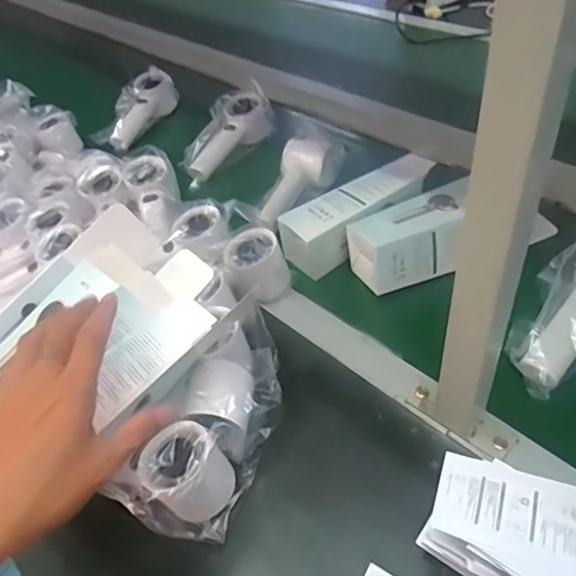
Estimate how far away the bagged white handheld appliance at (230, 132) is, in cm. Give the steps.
Edges: (181, 165), (268, 99)
Physical size: about 16.1 cm
Apparent size = sqrt((268 - 181)^2 + (165 - 99)^2) = 109 px
Focal length: about 550 px
Depth = focal length * physical size / apparent size = 550 * 16.1 / 109 = 81.2 cm
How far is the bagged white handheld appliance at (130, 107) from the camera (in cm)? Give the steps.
Edges: (96, 143), (171, 78)
Physical size: about 16.6 cm
Apparent size = sqrt((171 - 96)^2 + (143 - 78)^2) = 99 px
Depth = focal length * physical size / apparent size = 550 * 16.6 / 99 = 92.2 cm
